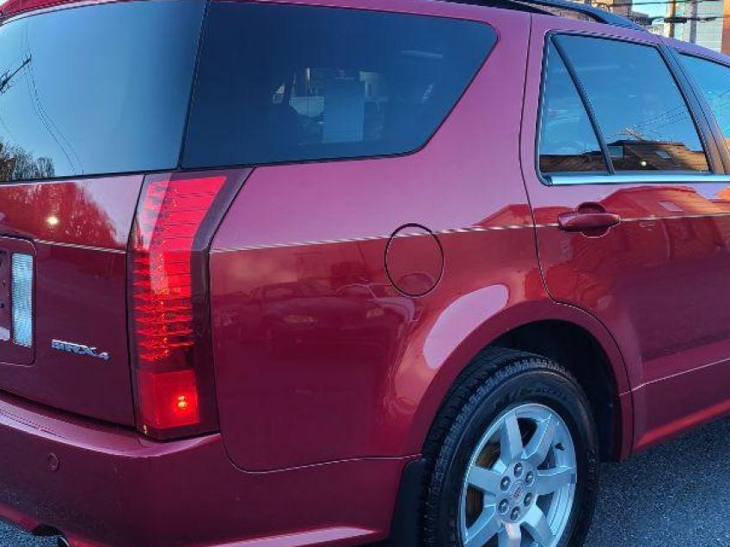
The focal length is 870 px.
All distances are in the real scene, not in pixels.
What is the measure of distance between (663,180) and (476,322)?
1.10 m

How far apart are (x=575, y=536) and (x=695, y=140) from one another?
1553 mm

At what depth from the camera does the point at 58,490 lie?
6.84 ft

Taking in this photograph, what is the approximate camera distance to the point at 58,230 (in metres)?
2.09

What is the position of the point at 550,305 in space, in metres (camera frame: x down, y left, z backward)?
(0.09, -0.54, -2.52)

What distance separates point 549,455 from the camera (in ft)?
8.65

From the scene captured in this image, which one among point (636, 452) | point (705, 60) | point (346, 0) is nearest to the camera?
point (346, 0)

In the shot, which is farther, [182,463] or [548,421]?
[548,421]

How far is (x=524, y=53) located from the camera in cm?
265

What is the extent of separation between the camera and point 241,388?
198cm

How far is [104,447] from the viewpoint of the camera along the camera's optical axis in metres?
1.98

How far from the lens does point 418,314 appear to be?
2194 mm

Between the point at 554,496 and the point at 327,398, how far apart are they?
0.96 meters

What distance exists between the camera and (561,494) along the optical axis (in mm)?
2652

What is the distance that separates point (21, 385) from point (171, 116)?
0.80m

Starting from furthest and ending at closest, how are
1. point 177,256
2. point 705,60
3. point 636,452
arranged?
point 705,60, point 636,452, point 177,256

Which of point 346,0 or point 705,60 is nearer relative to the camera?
point 346,0

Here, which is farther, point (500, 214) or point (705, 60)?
point (705, 60)

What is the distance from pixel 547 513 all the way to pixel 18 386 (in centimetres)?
155

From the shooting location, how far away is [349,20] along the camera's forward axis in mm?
2315

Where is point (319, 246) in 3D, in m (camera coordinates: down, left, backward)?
(-0.06, 0.10, -2.04)

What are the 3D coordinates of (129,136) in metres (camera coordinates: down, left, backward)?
(-0.31, 0.54, -2.05)

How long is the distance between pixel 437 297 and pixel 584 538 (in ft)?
3.46
